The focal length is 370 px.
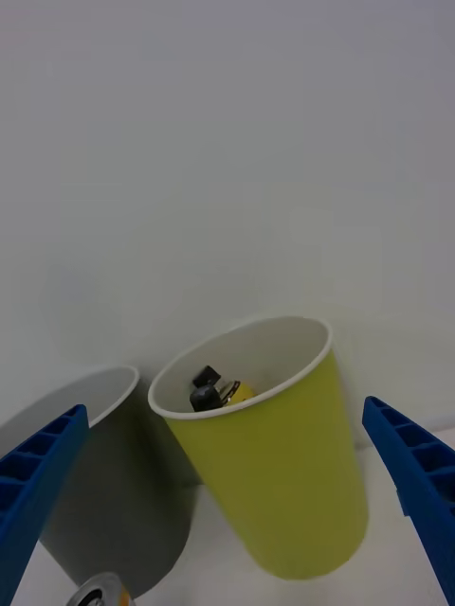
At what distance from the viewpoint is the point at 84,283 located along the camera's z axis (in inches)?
19.62

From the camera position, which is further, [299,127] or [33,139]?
[33,139]

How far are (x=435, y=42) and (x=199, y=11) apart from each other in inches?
9.60

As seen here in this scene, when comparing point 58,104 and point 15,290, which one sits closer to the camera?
point 58,104

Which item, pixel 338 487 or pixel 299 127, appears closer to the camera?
pixel 338 487

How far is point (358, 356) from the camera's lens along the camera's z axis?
1.608 feet

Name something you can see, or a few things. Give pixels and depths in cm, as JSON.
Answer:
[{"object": "light green bin", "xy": [270, 454], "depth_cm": 32.5}, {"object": "gray bin", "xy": [90, 492], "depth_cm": 38.4}]

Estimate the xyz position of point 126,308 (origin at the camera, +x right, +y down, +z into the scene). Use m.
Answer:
(-0.135, 0.006, 0.505)

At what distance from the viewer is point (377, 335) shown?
478 mm

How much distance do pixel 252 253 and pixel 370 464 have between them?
323 millimetres

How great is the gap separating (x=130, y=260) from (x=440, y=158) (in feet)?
1.246

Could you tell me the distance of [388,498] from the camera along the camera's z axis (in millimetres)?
435

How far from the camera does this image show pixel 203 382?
478 millimetres

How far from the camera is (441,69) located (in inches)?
14.86

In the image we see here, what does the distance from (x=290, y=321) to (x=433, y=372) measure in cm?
20.7

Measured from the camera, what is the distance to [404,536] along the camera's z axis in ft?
1.269

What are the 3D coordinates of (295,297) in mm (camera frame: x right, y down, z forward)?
(88, -8, 474)

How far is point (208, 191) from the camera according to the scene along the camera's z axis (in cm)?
44.1
